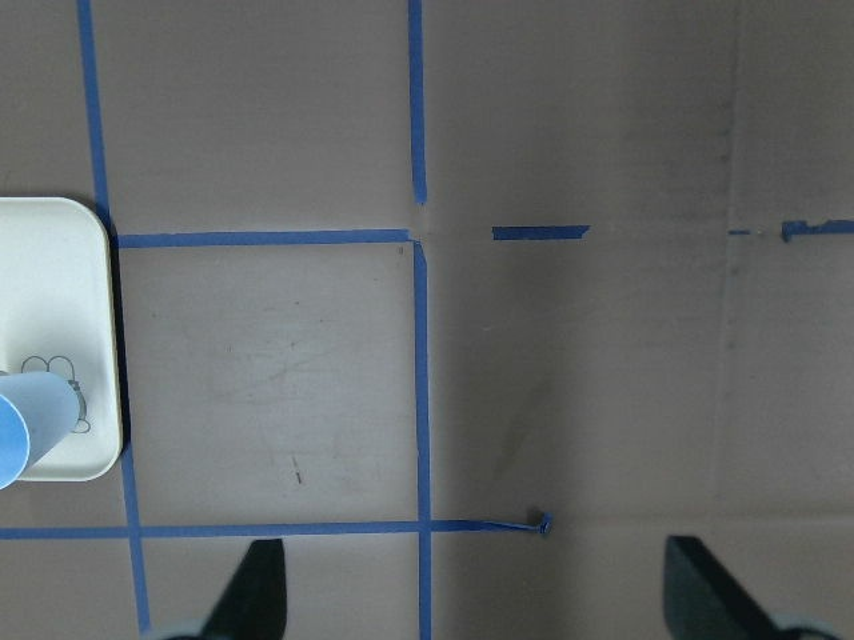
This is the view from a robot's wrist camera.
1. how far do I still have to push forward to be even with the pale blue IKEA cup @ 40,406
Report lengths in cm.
27.3 centimetres.
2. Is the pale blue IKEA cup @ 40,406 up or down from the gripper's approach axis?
Down.
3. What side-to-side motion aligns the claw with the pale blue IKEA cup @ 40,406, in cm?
Left 28.8 centimetres.
